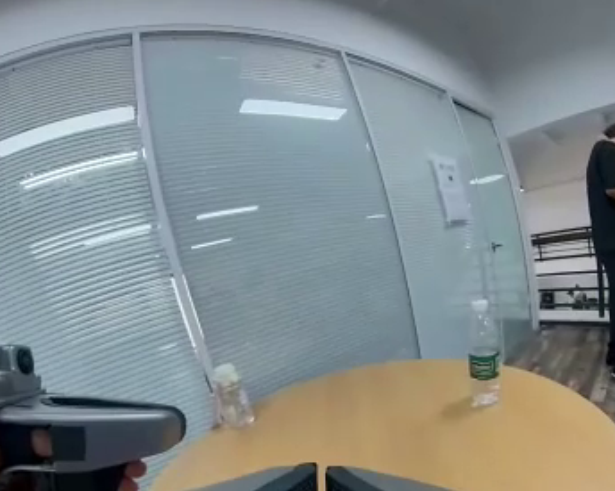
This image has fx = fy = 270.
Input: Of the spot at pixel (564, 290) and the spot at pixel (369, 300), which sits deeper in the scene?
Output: spot at pixel (564, 290)
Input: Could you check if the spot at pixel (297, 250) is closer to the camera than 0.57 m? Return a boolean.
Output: False
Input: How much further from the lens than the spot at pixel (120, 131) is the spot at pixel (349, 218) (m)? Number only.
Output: 0.37
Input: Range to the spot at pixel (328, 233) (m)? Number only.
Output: 1.21
